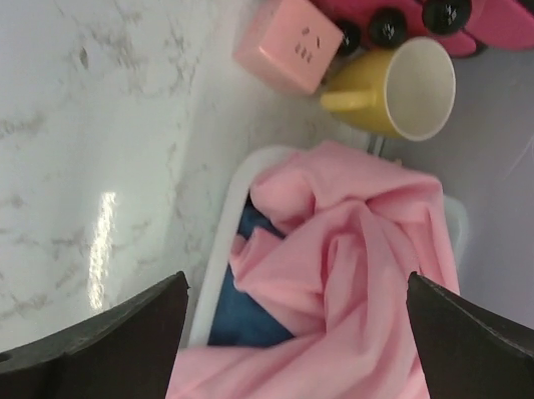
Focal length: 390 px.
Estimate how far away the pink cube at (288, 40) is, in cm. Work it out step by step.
Real size ≈ 7.3 cm
Endpoints: (253, 21), (329, 63)
Size in the image = sqrt((329 - 253)^2 + (63 - 21)^2) = 87 px
Distance = focal length * real size / size in the image = 390 * 7.3 / 87 = 32.7 cm
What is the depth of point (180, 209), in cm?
35.5
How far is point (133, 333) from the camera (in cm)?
10.2
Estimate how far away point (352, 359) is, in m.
0.249
